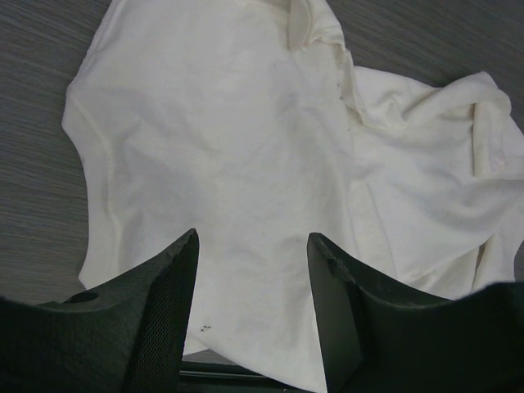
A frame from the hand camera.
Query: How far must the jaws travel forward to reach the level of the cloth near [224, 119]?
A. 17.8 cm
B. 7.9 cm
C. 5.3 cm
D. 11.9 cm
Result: A
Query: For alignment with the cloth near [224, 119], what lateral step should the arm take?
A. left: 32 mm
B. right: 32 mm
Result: A
